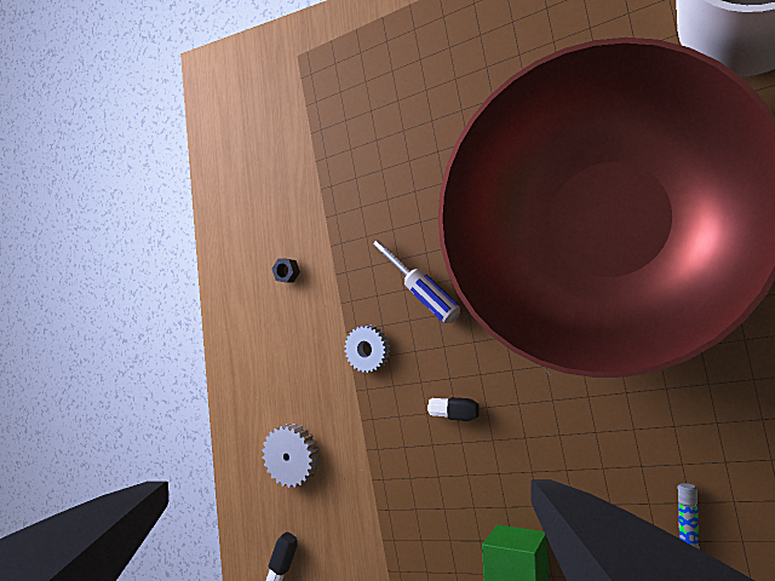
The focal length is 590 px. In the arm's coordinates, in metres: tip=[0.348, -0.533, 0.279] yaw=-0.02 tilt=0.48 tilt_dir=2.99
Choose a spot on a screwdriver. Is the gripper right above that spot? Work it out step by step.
Screwdriver: at (425, 288)
Where the gripper would land: (554, 360)
Offset right in the image ≈ -0.088 m
Offset up in the image ≈ 0.049 m
Image right, in the arm's axes = (cos(yaw), sin(yaw)) = (cos(-0.02), sin(-0.02)) = (1.000, -0.020)
Image up, in the arm's axes = (-sin(yaw), cos(yaw)) = (0.020, 1.000)
Move = offset right · image right + offset up · image up = -0.088 · (1.000, -0.020) + 0.049 · (0.020, 1.000) = (-0.087, 0.051) m
Target = tip + move = (0.348, -0.533) + (-0.087, 0.051) = (0.261, -0.482) m
Distance to move = √((-0.087)² + 0.051²) = 0.101 m
Lined up (within 0.02 m)? 0.101 ≥ 0.02, so no
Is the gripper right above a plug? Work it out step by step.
Plug: at (454, 408)
Where the gripper would land: (554, 360)
Offset right in the image ≈ -0.068 m
Offset up in the image ≈ -0.036 m
Image right, in the arm's axes = (cos(yaw), sin(yaw)) = (cos(-0.02), sin(-0.02)) = (1.000, -0.020)
Image up, in the arm's axes = (-sin(yaw), cos(yaw)) = (0.020, 1.000)
Move = offset right · image right + offset up · image up = -0.068 · (1.000, -0.020) + (-0.036) · (0.020, 1.000) = (-0.069, -0.035) m
Target = tip + move = (0.348, -0.533) + (-0.069, -0.035) = (0.279, -0.568) m
Distance to move = √((-0.069)² + (-0.035)²) = 0.077 m
Lined up (within 0.02 m)? 0.077 ≥ 0.02, so no
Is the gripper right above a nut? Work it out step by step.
Nut: at (280, 271)
Where the gripper would land: (554, 360)
Offset right in the image ≈ -0.227 m
Offset up in the image ≈ 0.062 m
Image right, in the arm's axes = (cos(yaw), sin(yaw)) = (cos(-0.02), sin(-0.02)) = (1.000, -0.020)
Image up, in the arm's axes = (-sin(yaw), cos(yaw)) = (0.020, 1.000)
Move = offset right · image right + offset up · image up = -0.227 · (1.000, -0.020) + 0.062 · (0.020, 1.000) = (-0.226, 0.067) m
Target = tip + move = (0.348, -0.533) + (-0.226, 0.067) = (0.122, -0.466) m
Distance to move = √((-0.226)² + 0.067²) = 0.236 m
Lined up (within 0.02 m)? 0.236 ≥ 0.02, so no
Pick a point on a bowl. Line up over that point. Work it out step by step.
Bowl: at (613, 207)
Where the gripper would land: (554, 360)
Offset right in the image ≈ 0.037 m
Offset up in the image ≈ 0.102 m
Image right, in the arm's axes = (cos(yaw), sin(yaw)) = (cos(-0.02), sin(-0.02)) = (1.000, -0.020)
Image up, in the arm's axes = (-sin(yaw), cos(yaw)) = (0.020, 1.000)
Move = offset right · image right + offset up · image up = 0.037 · (1.000, -0.020) + 0.102 · (0.020, 1.000) = (0.039, 0.101) m
Target = tip + move = (0.348, -0.533) + (0.039, 0.101) = (0.387, -0.432) m
Distance to move = √(0.039² + 0.101²) = 0.108 m
Already lined up (within 0.02 m)? 0.108 ≥ 0.02, so no
